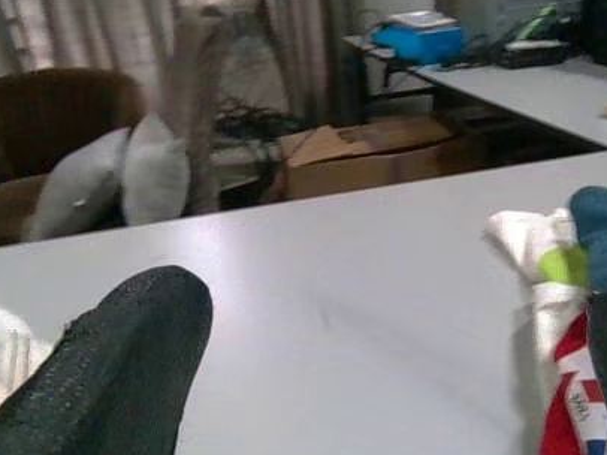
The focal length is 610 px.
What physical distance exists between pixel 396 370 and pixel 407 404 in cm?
3.5

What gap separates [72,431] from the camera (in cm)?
6.1

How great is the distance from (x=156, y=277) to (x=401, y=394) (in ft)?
0.982

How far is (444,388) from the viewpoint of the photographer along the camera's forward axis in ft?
1.187

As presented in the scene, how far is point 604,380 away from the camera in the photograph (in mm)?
93

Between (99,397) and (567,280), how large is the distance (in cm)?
39.5

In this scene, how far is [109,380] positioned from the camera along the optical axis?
0.221 feet

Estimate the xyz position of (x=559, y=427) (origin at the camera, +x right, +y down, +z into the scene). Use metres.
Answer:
(0.126, 0.098, 0.285)

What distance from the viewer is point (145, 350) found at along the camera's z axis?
0.076 m

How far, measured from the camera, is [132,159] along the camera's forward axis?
1218 mm

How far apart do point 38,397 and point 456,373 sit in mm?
340

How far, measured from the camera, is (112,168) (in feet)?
3.976

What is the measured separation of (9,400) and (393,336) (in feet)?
1.226

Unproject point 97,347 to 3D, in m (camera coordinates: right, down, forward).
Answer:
(-0.024, 0.014, 0.071)

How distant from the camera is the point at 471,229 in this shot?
22.17 inches

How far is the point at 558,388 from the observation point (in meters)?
0.301

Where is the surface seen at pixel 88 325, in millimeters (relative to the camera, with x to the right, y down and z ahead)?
(-26, 12, 76)

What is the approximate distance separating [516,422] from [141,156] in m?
1.020
